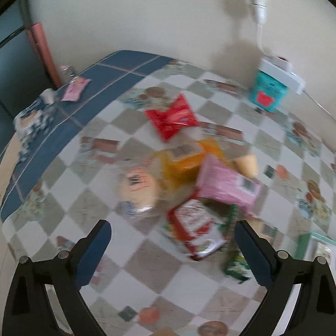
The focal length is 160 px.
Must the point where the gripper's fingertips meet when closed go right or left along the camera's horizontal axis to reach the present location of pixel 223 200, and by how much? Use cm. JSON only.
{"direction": "right", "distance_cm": 7.1}

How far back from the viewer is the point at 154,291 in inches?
6.74

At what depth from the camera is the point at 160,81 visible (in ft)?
1.211

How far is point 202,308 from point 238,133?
315 mm

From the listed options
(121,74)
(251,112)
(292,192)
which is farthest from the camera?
(121,74)

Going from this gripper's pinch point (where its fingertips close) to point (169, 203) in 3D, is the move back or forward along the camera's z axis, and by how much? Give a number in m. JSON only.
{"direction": "forward", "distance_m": 0.103}

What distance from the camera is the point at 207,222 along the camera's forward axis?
0.170 m

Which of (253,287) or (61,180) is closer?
(253,287)

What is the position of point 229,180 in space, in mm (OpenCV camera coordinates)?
(80, 15, 195)

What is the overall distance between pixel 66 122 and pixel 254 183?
0.411m

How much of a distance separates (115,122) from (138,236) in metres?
0.224

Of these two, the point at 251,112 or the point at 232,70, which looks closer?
the point at 251,112

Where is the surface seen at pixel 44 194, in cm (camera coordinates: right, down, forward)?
(-24.1, 4.7, 23.5)

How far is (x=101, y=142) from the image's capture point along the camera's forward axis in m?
0.284

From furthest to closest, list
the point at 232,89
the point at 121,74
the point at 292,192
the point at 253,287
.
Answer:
the point at 121,74
the point at 232,89
the point at 292,192
the point at 253,287

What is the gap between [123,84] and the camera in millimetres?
371

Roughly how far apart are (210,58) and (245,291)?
55.0 centimetres

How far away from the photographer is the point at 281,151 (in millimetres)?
272

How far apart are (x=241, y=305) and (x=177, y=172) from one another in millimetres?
231

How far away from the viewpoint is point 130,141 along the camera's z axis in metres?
0.283

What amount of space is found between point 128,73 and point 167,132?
284 mm

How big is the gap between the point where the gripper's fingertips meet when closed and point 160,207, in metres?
0.103

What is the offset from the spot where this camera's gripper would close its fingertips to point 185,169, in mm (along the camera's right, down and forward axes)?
(21, -40, 86)

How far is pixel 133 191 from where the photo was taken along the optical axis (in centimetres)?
19.2

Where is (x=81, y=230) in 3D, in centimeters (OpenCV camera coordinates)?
(-13.8, 9.7, 21.0)

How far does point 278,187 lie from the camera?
23.8cm
